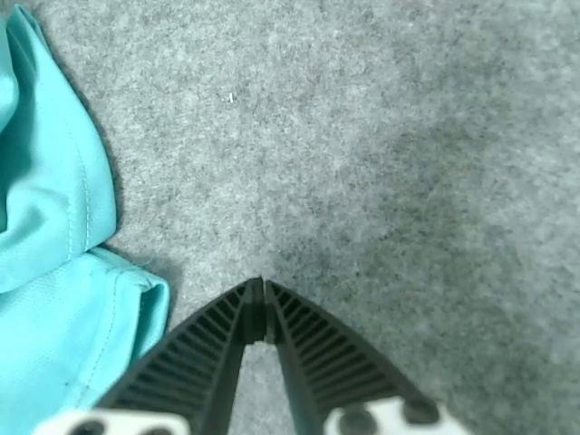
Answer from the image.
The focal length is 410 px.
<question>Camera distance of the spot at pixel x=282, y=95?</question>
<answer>15.7 centimeters from the camera.</answer>
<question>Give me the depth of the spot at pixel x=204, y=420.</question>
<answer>Looks like 7.4 centimeters.</answer>
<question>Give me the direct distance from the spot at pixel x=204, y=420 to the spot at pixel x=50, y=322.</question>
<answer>Best guess: 10.2 centimeters.</answer>
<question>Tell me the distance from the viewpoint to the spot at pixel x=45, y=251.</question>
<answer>Close to 14.4 centimeters.</answer>
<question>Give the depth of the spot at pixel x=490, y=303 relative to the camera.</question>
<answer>That's 13.5 centimeters.</answer>
